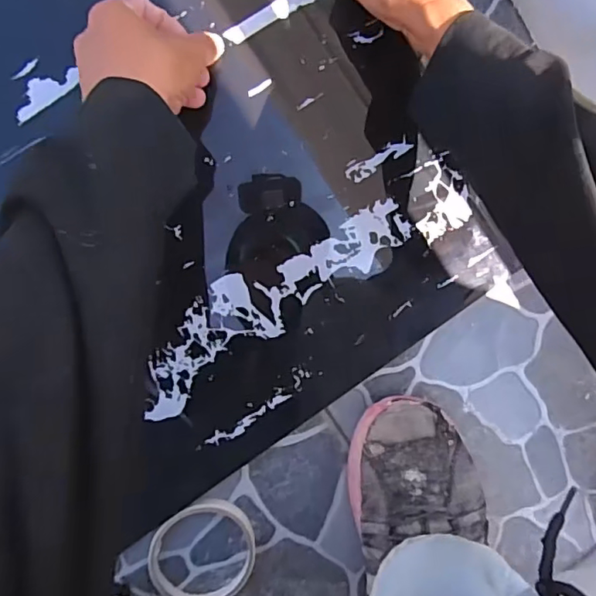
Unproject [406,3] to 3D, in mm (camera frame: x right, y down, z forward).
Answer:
(72, -195, 341)

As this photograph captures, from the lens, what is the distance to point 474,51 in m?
0.316

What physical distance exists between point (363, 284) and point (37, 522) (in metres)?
0.300

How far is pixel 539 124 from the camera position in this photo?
0.292 metres

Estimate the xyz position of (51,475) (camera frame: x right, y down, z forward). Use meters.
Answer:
(-0.091, 0.065, 0.229)

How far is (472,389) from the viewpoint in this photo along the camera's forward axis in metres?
0.503

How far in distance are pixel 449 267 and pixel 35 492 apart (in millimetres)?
346

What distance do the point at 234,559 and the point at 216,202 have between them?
0.539m

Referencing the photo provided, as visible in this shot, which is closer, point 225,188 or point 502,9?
point 502,9

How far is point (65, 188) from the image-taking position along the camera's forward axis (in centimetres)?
26.6

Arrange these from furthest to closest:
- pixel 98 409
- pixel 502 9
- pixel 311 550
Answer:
pixel 311 550 → pixel 502 9 → pixel 98 409

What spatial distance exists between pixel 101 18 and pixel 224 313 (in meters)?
0.233

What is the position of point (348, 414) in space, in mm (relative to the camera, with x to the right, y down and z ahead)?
(46, 99, 500)

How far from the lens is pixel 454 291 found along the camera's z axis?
472 mm

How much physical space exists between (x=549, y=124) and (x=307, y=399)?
291 mm

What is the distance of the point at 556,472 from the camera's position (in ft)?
1.706

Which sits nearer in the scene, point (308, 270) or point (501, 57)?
point (501, 57)

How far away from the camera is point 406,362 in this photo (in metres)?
0.494

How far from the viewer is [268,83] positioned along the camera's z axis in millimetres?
431

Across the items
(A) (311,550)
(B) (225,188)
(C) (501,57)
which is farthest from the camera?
(B) (225,188)

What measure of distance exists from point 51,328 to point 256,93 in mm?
268

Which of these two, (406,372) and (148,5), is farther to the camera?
(406,372)

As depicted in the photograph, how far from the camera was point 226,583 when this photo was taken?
512 millimetres
